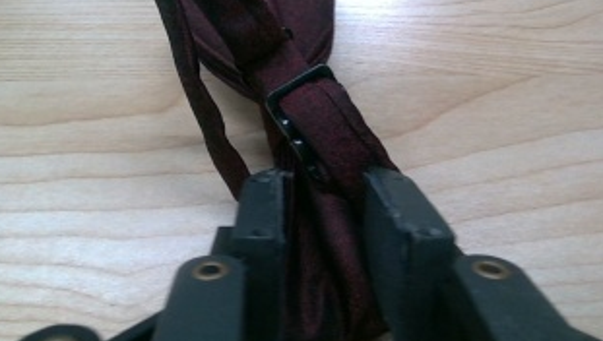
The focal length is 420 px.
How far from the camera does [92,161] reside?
128mm

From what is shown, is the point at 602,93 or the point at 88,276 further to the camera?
the point at 602,93

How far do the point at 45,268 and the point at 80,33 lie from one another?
0.090m

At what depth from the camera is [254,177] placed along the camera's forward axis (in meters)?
0.093

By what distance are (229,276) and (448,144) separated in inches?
3.39

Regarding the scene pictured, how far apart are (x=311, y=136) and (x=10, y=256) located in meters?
0.091

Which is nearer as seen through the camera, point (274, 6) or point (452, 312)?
point (452, 312)

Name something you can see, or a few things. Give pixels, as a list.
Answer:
- dark red bow tie (289, 59)

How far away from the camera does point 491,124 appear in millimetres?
131

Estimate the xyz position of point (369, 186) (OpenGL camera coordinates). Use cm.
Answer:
(1.4, -0.3, -8.8)

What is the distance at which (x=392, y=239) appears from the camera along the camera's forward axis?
7.5 cm

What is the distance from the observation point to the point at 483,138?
12.8 cm

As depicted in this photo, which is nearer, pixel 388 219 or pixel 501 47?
pixel 388 219

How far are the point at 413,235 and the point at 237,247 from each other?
0.030m

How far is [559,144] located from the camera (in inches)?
4.98

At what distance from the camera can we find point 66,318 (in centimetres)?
10.6

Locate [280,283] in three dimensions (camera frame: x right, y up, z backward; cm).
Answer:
(-0.4, -2.0, -7.2)

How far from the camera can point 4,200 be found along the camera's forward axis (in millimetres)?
123
